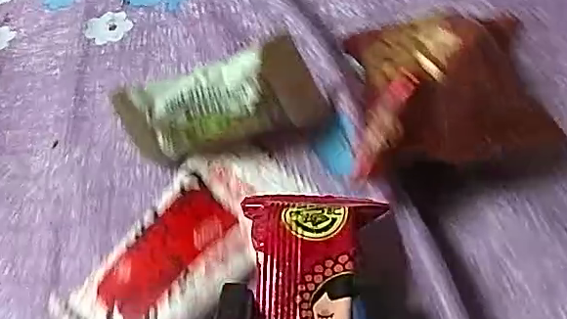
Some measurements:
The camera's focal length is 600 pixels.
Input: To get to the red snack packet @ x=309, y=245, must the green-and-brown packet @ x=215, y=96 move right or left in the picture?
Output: right
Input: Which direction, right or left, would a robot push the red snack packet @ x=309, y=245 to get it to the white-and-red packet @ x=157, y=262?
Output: left
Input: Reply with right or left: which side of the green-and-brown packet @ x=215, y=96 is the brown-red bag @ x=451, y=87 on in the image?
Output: right
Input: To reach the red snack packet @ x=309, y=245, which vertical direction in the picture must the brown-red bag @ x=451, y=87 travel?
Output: down
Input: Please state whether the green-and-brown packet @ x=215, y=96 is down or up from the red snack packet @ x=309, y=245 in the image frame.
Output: up
